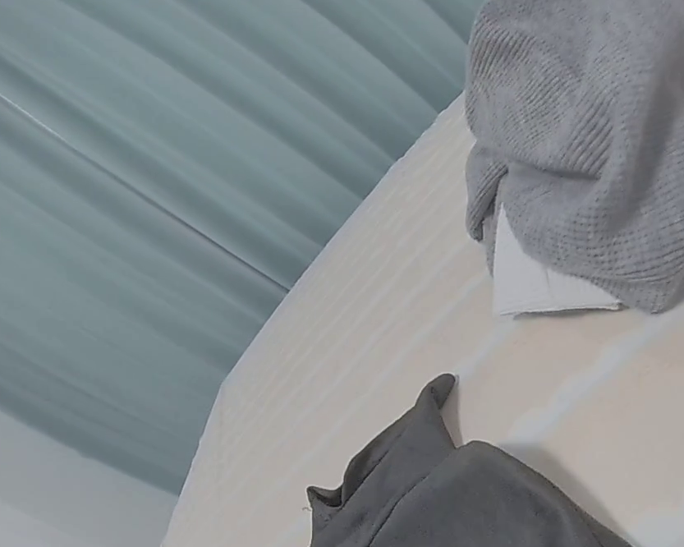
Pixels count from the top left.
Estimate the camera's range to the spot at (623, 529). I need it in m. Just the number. 0.101
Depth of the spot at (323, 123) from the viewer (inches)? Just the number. 53.1
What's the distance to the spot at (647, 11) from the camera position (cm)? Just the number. 13.8
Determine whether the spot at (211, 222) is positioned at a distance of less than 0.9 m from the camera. No
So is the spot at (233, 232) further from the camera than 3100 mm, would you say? No
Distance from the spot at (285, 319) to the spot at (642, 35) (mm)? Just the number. 929
